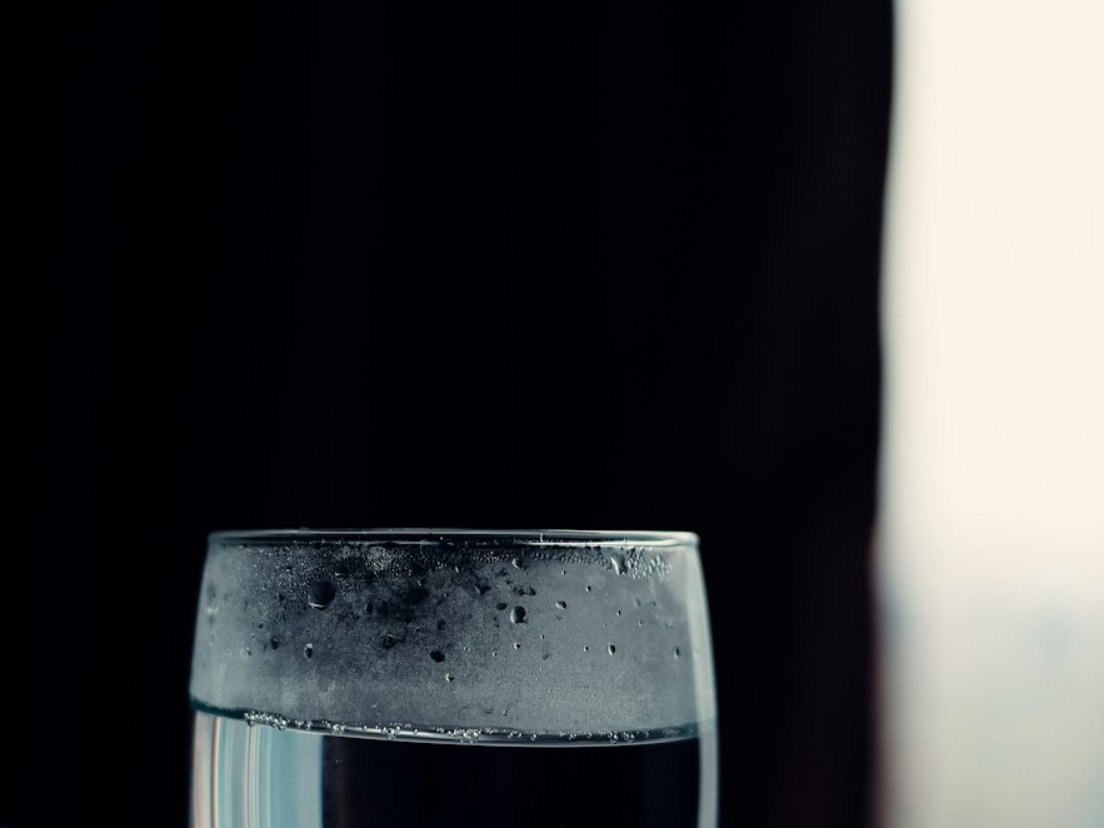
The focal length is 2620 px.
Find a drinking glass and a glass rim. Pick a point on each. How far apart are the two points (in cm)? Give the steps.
Drinking glass: pixel (450, 818), depth ≈ 38.6 cm
Glass rim: pixel (468, 537), depth ≈ 39.2 cm
Offset across the image ≈ 4.1 cm
Depth offset = 39.2 − 38.6 = 0.6 cm
Distance = √(offset across the image² + depth offset²) = √(4.1² + 0.6²) = 4.1 cm
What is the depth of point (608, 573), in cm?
40.4
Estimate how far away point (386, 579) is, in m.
0.391
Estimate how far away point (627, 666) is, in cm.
40.5
